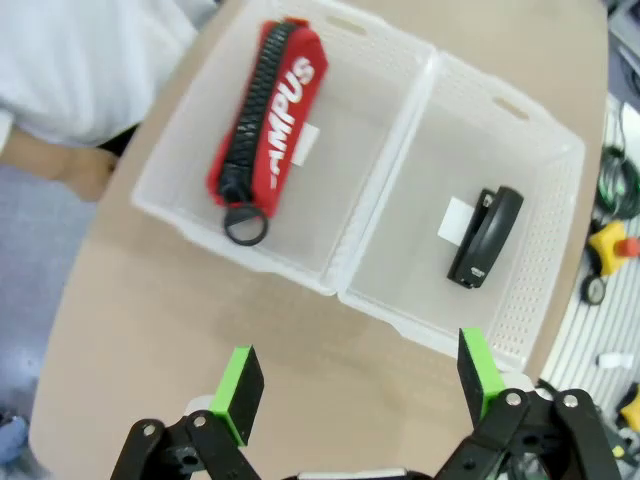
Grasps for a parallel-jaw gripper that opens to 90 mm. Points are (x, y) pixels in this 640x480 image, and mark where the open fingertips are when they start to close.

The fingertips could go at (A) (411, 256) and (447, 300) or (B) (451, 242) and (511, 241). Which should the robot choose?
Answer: B

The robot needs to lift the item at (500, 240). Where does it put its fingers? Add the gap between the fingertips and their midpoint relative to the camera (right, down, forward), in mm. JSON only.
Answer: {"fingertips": [[458, 219], [509, 255]], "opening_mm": 77, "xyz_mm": [182, -9, 377]}

